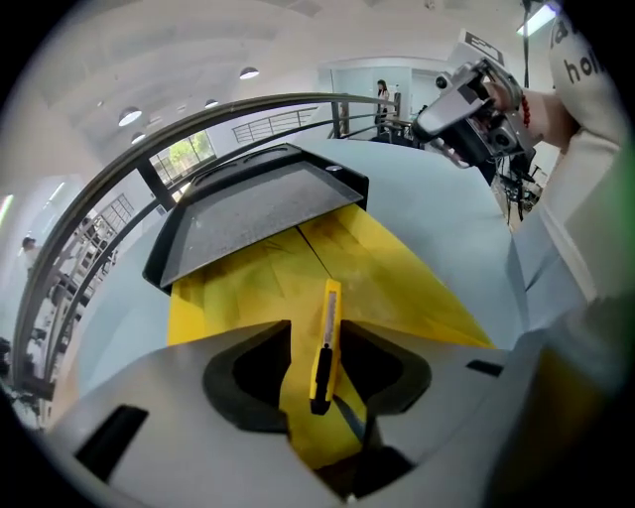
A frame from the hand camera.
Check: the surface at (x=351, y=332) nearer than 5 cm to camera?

No

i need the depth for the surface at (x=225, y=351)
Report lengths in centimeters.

5.1 cm

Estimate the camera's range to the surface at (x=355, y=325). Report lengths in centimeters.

8.6 cm

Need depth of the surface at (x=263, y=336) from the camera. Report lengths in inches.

2.8 in

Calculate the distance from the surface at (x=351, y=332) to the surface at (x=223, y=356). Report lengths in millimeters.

67 mm

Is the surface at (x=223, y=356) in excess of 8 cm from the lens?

No

